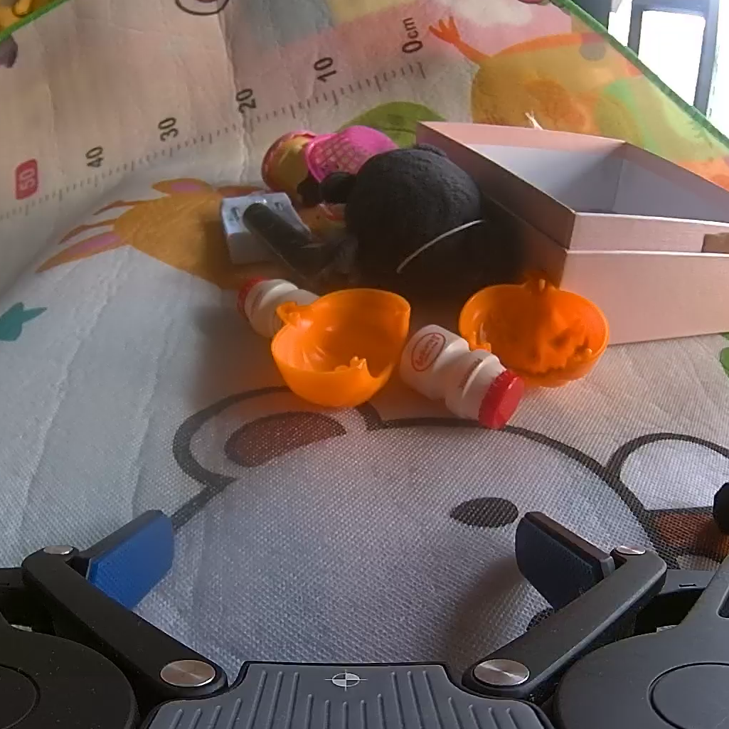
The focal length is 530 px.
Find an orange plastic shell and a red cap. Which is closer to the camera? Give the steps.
Orange plastic shell: pixel (336, 348), depth ≈ 20.8 cm
Red cap: pixel (506, 390), depth ≈ 17.8 cm
Comparison: 17.8 < 20.8
Answer: red cap
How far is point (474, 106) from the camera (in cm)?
48.9
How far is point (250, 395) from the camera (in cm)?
20.5
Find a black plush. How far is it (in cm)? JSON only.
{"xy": [403, 198], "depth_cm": 22.7}
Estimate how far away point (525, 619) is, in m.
0.13
